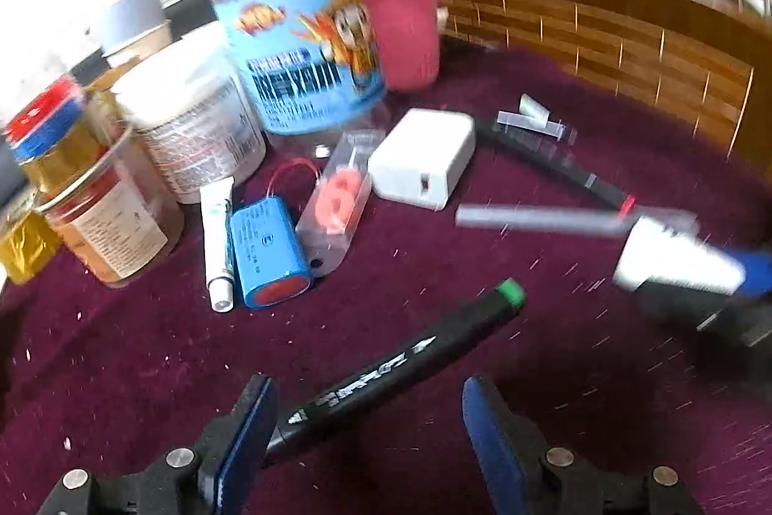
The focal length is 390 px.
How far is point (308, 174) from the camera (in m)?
0.238
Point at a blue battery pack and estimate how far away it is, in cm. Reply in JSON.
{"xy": [265, 254], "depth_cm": 19.0}
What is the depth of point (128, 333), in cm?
19.8
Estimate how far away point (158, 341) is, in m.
0.190
